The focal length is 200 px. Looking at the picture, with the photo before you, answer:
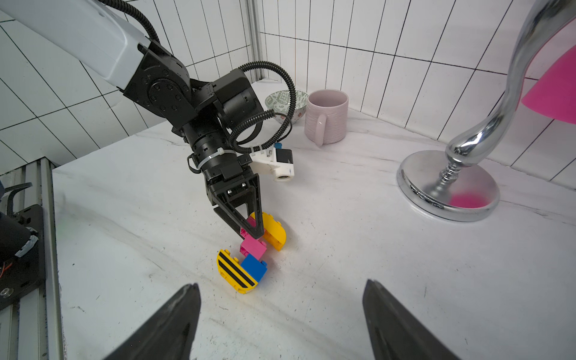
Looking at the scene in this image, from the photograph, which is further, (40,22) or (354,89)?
(354,89)

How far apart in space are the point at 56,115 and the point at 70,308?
47.8 cm

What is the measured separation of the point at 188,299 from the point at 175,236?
0.964ft

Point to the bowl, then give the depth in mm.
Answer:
[282, 98], 564 mm

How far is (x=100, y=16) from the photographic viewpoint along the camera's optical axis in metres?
0.198

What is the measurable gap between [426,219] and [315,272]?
0.672 ft

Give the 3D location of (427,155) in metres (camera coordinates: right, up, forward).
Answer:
(0.293, 0.045, 0.398)

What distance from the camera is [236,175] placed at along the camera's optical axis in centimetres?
27.1

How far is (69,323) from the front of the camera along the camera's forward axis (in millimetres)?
264

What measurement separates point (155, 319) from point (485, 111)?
0.571 metres

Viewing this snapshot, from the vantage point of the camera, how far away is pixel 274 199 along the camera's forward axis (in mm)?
382

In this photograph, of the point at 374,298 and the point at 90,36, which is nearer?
the point at 374,298

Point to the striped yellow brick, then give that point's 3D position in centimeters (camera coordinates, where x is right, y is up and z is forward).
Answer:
[233, 276], at (-5.9, -11.6, 26.0)

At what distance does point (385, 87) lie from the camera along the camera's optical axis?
506 millimetres

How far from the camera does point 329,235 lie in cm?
32.5

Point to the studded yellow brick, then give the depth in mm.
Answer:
(273,232), 304 mm

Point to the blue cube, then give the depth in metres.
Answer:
[253,266], 0.270 metres

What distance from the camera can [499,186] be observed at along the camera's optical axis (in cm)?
36.3

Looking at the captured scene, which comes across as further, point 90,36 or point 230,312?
point 230,312

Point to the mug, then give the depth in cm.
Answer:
[327,117], 42.6 cm

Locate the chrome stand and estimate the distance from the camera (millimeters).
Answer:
(448, 187), 343 millimeters

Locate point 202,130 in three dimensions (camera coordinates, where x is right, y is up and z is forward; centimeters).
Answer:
(-11.4, 6.9, 29.9)

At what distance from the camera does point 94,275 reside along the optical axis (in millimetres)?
305
